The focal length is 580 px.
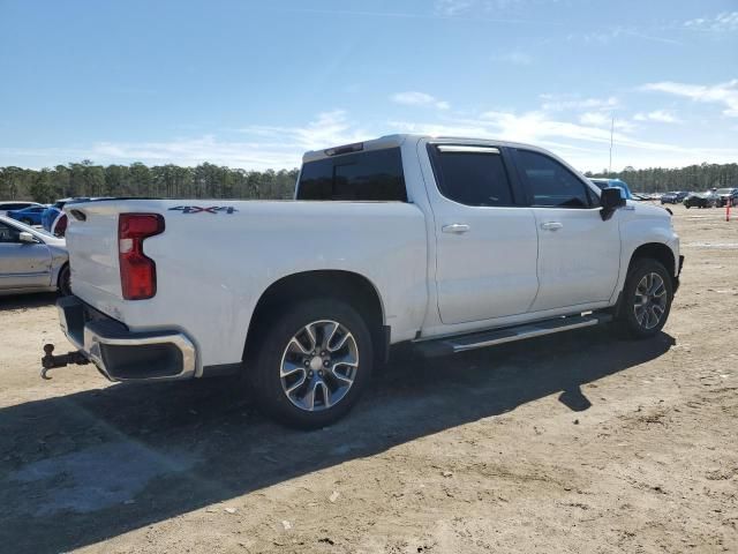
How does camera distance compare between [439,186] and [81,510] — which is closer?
[81,510]

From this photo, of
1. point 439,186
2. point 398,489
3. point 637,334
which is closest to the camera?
point 398,489

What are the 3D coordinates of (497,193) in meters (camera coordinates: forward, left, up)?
(4.90, -1.09, 0.71)

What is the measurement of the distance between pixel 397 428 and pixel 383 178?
1.99m

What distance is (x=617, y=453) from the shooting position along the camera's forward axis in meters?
3.57

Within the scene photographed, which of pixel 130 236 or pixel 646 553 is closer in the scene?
pixel 646 553

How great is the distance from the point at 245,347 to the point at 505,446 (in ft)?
5.89

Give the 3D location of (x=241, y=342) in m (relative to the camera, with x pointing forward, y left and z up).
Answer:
(3.56, 0.79, -0.40)

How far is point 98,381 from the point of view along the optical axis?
16.8 ft

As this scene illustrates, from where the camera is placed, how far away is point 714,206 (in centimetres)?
5491

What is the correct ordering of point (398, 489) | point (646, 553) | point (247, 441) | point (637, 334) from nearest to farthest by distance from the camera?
point (646, 553) → point (398, 489) → point (247, 441) → point (637, 334)

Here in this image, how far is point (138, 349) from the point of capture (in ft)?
10.7

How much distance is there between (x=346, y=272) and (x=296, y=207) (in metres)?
0.60

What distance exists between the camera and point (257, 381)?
3.71 meters

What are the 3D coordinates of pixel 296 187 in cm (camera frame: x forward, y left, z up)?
(582, 73, 90)

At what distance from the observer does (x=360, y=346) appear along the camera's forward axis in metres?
4.04

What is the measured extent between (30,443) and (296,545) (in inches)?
86.1

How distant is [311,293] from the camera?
398cm

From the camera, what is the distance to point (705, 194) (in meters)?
53.5

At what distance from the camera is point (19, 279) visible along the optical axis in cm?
884

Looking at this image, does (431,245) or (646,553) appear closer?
(646,553)

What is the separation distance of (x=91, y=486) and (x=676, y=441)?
3.57 m

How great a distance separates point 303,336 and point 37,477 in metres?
1.74
